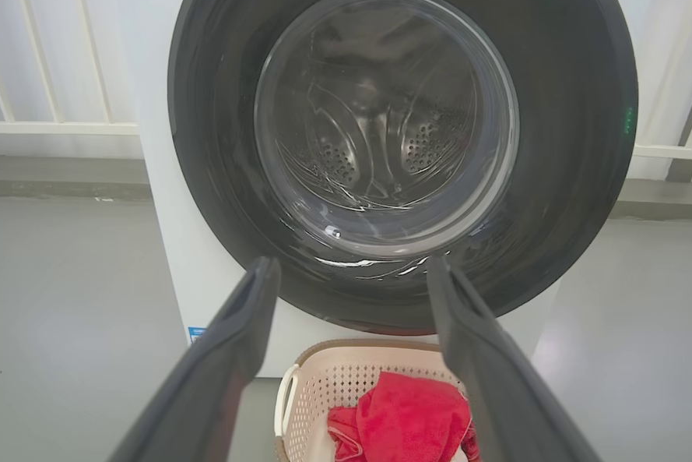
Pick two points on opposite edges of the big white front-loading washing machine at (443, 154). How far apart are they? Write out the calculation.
Actual size ≈ 55.5 cm
Opposite edges: (145, 154), (630, 154)
Size in the image = 630 - 145 = 485 px
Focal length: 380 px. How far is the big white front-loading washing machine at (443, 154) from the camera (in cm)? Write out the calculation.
Distance = focal length · actual size / size in the image = 380 · 55.5 / 485 = 43.5 cm
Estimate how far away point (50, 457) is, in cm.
53.5
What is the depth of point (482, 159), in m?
0.48
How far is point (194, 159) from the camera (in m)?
0.44
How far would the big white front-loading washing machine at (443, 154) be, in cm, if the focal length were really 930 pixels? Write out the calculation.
Distance = focal length · actual size / size in the image = 930 · 55.5 / 485 = 106.4 cm
